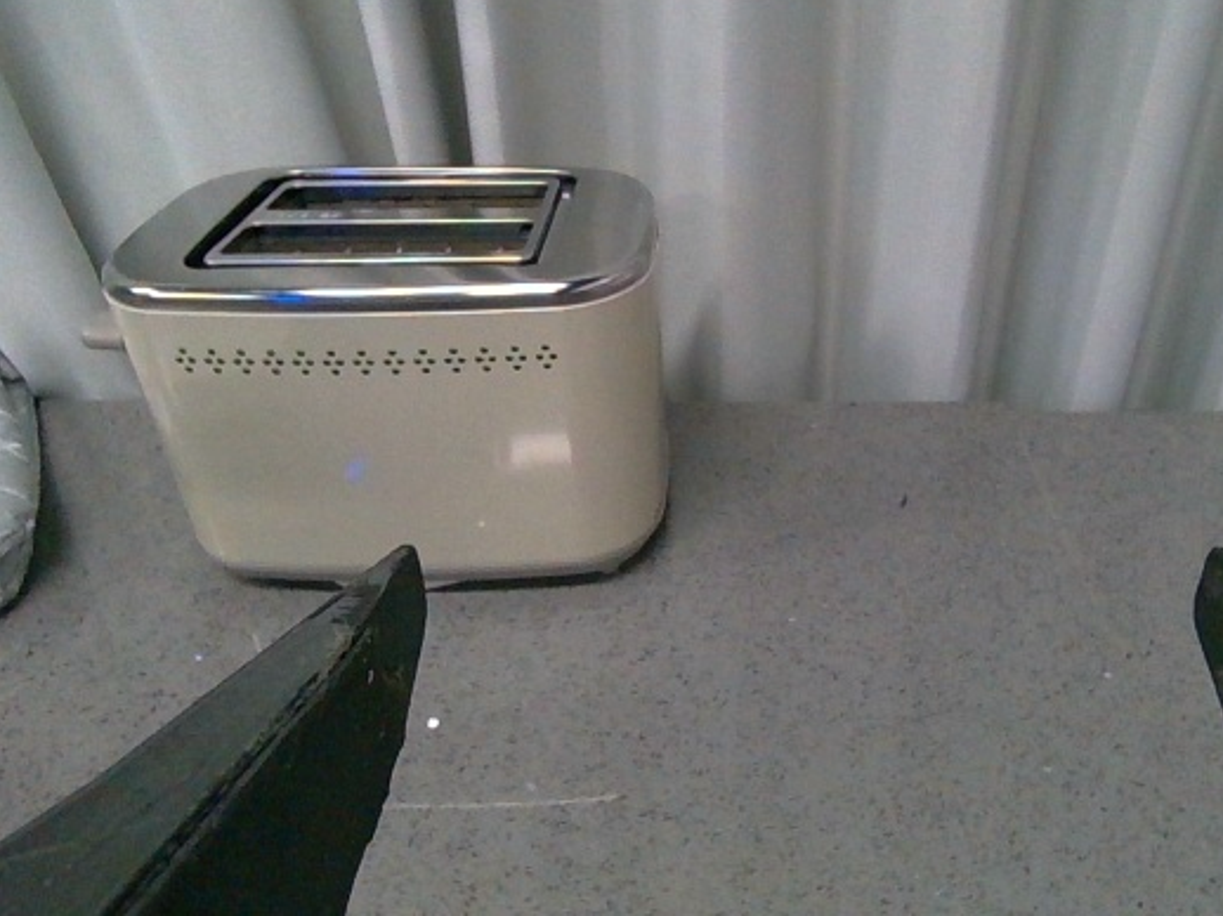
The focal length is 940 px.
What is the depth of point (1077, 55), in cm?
57.4
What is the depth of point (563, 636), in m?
0.469
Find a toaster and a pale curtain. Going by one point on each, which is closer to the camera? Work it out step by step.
Toaster: at (409, 376), depth ~ 41.6 cm
Pale curtain: at (1021, 67), depth ~ 55.5 cm
Compare the depths: 41.6 < 55.5
Closer: toaster
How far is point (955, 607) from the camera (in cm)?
48.4
